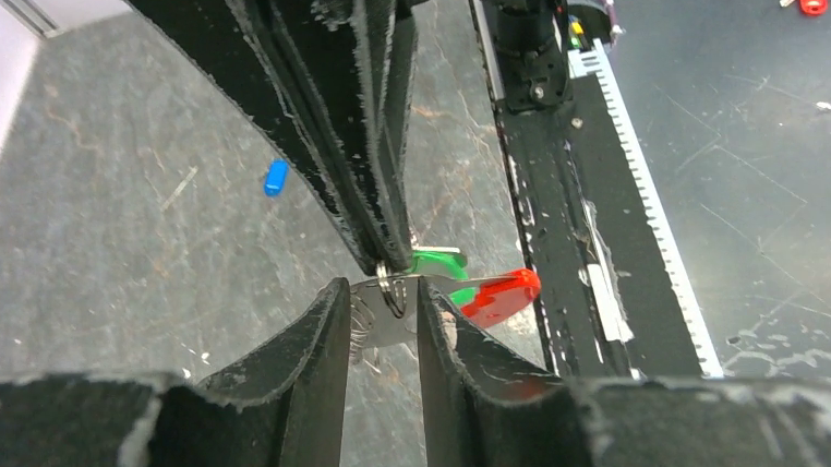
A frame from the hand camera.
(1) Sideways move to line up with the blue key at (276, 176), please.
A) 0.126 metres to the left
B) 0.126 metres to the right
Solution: A
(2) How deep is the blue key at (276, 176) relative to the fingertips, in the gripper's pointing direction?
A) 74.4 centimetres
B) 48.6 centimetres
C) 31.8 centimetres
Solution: C
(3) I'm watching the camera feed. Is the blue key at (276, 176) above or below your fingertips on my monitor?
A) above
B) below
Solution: A
